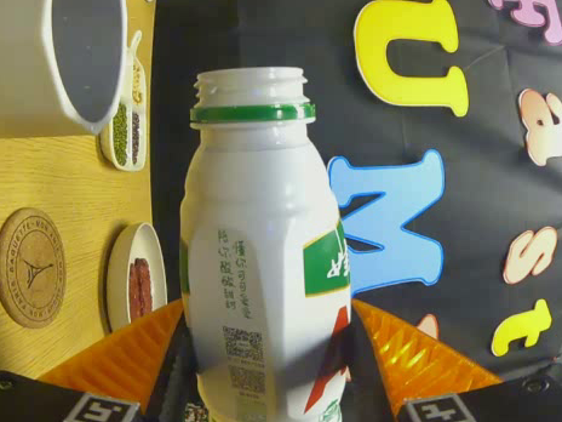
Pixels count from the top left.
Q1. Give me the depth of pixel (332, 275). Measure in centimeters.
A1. Its depth is about 11.4 cm.

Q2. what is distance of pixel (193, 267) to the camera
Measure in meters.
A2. Somewhere near 0.111 m.

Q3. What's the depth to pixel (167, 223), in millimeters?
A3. I'd say 771 mm.

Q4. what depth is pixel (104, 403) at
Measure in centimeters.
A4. Somewhere near 7.5 cm.

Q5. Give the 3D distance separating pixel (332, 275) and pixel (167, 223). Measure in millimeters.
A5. I get 699 mm.

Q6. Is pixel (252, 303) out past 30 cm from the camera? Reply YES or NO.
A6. NO.

